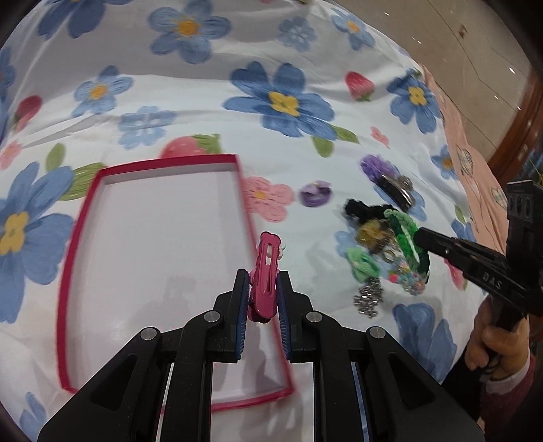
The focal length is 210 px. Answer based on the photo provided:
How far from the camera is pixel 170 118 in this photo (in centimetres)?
32.4

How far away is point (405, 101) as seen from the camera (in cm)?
50.0

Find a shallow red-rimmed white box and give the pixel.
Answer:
(242, 190)

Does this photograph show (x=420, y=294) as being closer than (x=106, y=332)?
No

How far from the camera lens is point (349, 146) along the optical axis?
1.369ft

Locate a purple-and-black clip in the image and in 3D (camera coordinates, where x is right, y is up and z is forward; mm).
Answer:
(390, 180), at (254, 84, 349)

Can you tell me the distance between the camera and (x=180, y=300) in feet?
0.59

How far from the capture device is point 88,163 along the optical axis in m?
0.24

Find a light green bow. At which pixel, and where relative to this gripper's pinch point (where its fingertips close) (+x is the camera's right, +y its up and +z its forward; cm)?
(361, 265), offset (12.2, -1.7, 10.0)

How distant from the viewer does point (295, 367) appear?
156 millimetres

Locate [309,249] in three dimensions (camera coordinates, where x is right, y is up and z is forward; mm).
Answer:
(56, -31, 243)

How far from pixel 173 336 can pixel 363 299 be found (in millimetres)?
220

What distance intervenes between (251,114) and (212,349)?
41.6cm

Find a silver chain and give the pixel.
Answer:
(368, 296)

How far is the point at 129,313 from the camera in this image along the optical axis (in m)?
0.16

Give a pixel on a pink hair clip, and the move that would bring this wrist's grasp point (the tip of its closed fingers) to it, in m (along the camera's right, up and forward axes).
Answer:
(266, 268), offset (0.003, 0.007, -0.003)

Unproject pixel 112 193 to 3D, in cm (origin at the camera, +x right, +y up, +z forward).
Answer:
(-20.8, 4.2, 23.6)

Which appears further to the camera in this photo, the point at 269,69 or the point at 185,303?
the point at 269,69

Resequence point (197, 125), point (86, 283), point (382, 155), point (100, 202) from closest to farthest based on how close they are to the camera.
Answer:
1. point (86, 283)
2. point (100, 202)
3. point (197, 125)
4. point (382, 155)

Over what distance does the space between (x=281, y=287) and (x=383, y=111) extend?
696 millimetres

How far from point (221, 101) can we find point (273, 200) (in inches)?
10.43

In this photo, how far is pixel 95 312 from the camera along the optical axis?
147 mm
